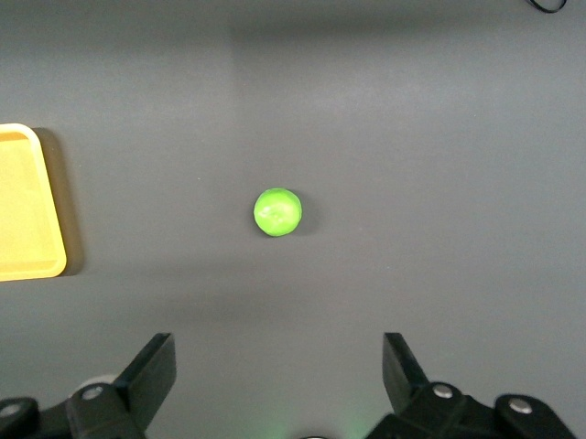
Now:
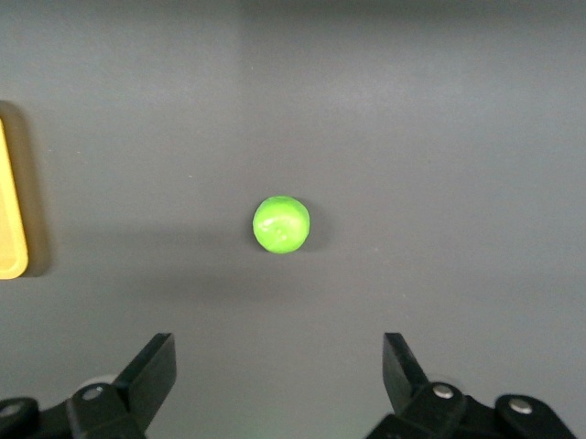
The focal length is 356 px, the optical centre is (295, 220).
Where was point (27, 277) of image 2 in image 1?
[64, 276]
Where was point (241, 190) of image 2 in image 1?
[242, 187]
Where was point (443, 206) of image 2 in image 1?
[414, 187]
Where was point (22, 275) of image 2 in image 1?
[61, 274]
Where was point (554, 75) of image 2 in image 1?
[494, 71]
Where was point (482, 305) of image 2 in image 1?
[457, 271]
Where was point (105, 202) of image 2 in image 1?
[128, 206]
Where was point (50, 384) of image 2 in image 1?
[88, 370]
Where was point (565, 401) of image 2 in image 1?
[539, 352]
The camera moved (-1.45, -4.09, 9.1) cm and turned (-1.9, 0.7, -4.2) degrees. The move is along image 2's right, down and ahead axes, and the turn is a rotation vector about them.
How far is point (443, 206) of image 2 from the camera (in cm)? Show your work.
Match in image 1: (414, 187)
Lens distortion: small
With the camera's turn undone = (414, 187) rotated by (1.9, -0.7, 4.2) degrees = (412, 184)
Disparity in x = 412 - 443 = -31 px
Pixels from centre = 412 - 295 = 117 px
Depth = (focal length * move right - pixels from centre * move ahead) / disparity = (356 * (-1.45) - 117 * 9.1) / (-31) = (-516.2 - 1064.7) / (-31) = -1580.9 / (-31) = 51.0 cm
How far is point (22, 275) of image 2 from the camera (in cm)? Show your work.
Match in image 1: (61, 274)
Lens distortion: small
With the camera's turn undone = (61, 274) rotated by (1.9, -0.7, 4.2) degrees = (53, 245)
Disparity in x = 53 - 22 = 31 px
Pixels from centre = 53 - 295 = -242 px
Depth = (focal length * move right - pixels from centre * move ahead) / disparity = (356 * (-1.45) - (-242) * 9.1) / 31 = (-516.2 - (-2202.2)) / 31 = 1686 / 31 = 54.4 cm
